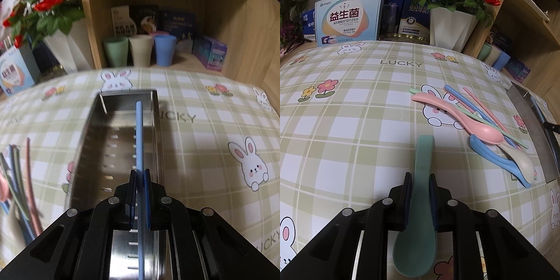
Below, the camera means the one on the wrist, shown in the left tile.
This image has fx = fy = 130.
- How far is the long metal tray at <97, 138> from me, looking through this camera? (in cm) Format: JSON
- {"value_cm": 18.4}
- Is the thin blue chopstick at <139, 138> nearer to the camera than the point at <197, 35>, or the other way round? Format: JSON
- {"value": "thin blue chopstick at <139, 138>"}
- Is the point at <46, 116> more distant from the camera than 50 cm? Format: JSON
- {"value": false}
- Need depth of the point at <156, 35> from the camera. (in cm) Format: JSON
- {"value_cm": 32.7}
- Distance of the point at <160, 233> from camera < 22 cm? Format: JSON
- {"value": true}
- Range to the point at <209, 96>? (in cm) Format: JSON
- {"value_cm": 25.6}
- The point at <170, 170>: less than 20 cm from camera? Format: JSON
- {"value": true}
